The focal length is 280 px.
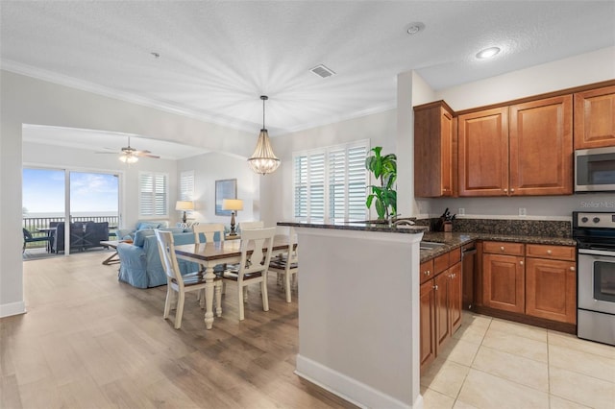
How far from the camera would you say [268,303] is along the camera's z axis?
3670 millimetres

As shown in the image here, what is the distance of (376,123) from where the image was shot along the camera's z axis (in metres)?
4.82

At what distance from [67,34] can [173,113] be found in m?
2.12

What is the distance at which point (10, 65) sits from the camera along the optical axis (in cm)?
329

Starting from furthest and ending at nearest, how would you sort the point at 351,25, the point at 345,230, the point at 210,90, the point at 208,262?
the point at 210,90 → the point at 208,262 → the point at 351,25 → the point at 345,230

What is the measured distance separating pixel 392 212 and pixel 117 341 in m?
3.45

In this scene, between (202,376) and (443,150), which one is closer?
(202,376)

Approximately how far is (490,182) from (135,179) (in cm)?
913

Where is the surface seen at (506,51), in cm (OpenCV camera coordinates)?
(212, -163, 297)

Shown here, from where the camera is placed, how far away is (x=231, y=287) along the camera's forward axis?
450 cm

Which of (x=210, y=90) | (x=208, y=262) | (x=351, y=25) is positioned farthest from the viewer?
(x=210, y=90)

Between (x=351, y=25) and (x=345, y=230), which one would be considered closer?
(x=345, y=230)

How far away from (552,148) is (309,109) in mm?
3392

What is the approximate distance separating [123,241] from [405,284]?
20.2ft

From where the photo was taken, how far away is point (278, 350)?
2496 mm

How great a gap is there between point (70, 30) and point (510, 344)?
199 inches

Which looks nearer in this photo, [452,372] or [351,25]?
[452,372]

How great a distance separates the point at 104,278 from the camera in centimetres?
500

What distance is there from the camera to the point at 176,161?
955 cm

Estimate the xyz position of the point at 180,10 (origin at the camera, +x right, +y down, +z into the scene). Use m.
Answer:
(-1.07, -1.64, 2.36)

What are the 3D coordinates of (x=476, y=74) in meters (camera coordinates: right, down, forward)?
(2.10, -1.62, 3.47)

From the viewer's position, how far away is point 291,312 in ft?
11.2

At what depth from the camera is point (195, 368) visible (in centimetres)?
223
